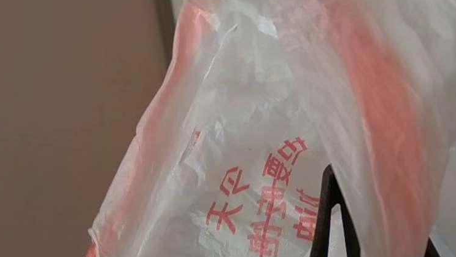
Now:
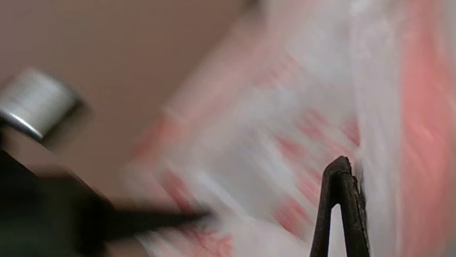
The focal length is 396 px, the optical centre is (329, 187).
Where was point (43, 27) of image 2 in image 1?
out of view
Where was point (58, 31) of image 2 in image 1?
out of view
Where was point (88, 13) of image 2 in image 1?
out of view
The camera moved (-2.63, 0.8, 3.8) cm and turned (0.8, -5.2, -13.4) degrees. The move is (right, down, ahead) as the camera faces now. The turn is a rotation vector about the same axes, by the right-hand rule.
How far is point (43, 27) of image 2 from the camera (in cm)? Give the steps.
Match in image 1: out of view, so can't triangulate
Depth by eye ≈ 55.4 cm
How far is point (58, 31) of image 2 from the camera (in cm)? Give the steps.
Match in image 1: out of view, so can't triangulate
Depth by eye ≈ 56.8 cm
